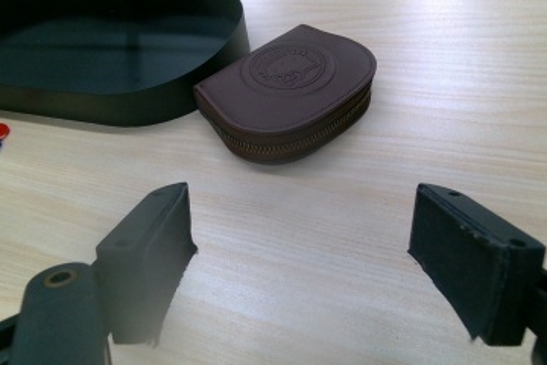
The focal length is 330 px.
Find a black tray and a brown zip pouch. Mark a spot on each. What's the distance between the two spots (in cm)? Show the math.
Black tray: pixel (96, 61), depth ≈ 29.0 cm
Brown zip pouch: pixel (286, 98), depth ≈ 18.9 cm
Gap in the image plane ≈ 17.3 cm
Depth gap = 29.0 - 18.9 = 10.1 cm
Distance = √(gap in the image plane² + depth gap²) = √(17.3² + 10.1²) = 20.0 cm
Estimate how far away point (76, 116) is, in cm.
24.0
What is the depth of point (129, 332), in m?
0.071
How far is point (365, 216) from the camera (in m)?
0.169
